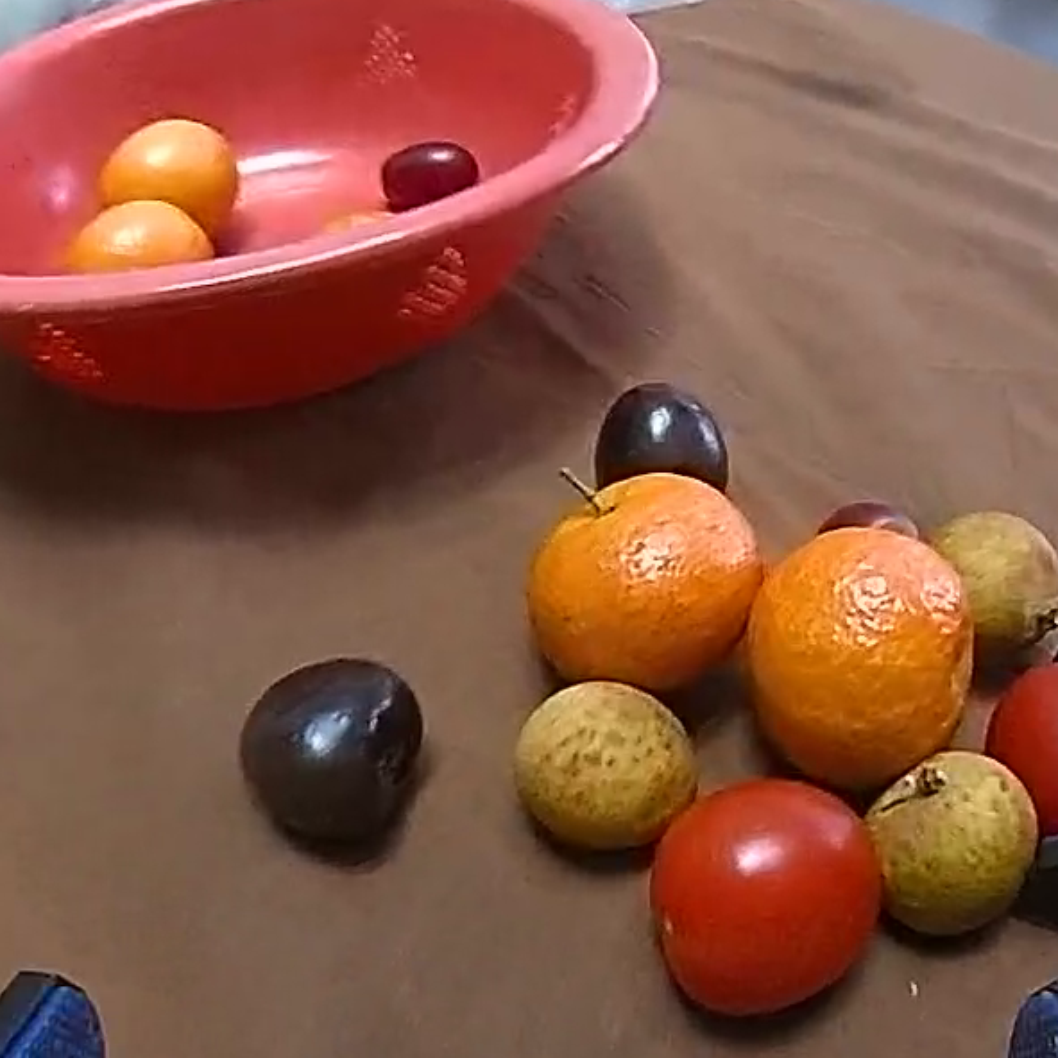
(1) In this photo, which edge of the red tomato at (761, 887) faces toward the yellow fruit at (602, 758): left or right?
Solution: left
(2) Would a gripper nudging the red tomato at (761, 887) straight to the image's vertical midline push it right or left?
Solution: left
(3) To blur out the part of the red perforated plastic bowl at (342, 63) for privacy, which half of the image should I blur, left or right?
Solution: left
